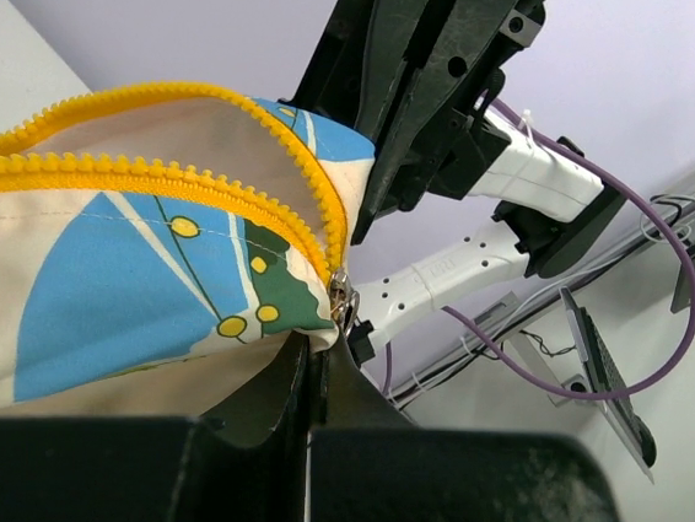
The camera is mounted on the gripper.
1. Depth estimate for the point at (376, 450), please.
0.032 m
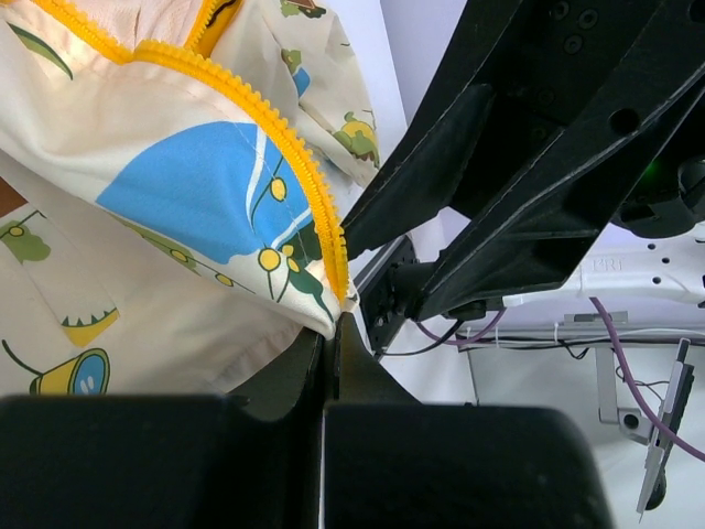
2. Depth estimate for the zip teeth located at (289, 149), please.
0.118 m
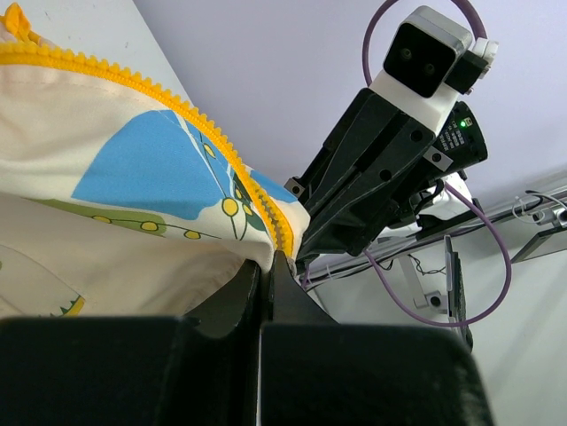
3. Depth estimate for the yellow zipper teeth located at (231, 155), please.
0.155 m
